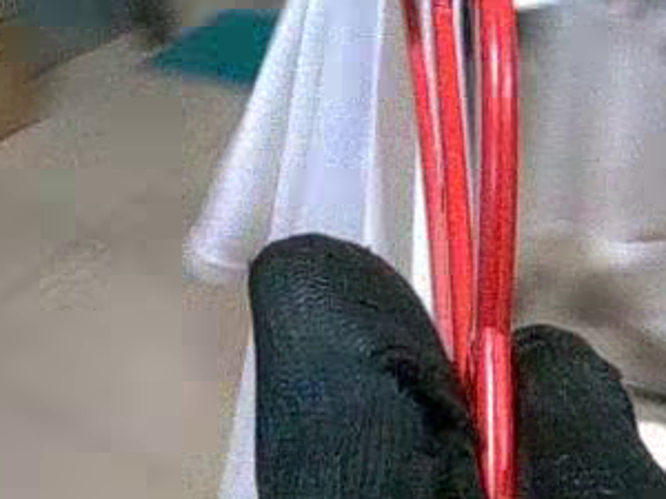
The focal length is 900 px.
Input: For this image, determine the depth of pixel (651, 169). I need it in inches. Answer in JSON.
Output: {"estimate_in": 30.6}
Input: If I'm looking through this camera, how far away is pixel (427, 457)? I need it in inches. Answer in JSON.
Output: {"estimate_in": 2.5}
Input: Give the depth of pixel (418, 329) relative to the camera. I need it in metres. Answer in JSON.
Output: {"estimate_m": 0.076}
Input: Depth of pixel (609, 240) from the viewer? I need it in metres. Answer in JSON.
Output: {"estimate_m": 0.863}
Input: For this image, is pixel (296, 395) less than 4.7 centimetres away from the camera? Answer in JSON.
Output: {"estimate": false}
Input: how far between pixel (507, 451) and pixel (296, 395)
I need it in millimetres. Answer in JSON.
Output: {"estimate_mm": 17}
